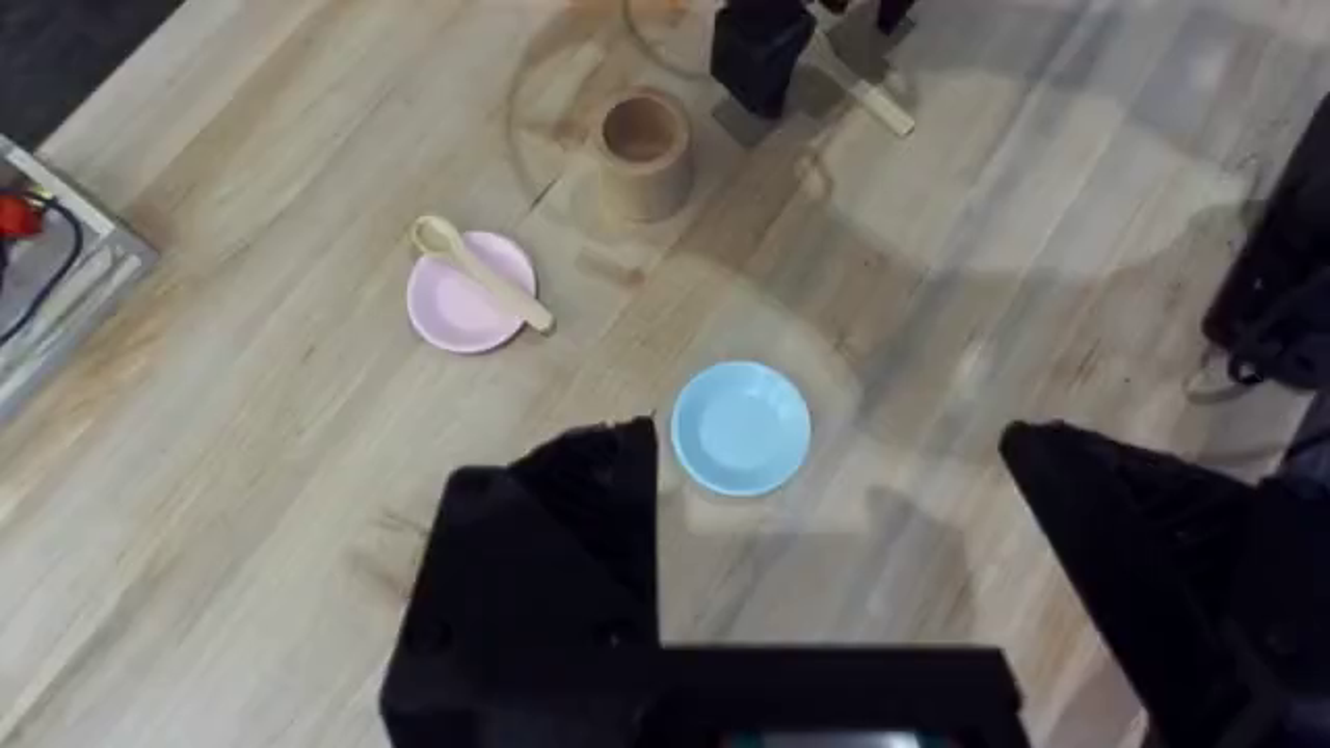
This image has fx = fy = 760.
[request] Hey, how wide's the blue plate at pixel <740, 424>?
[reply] 78 millimeters
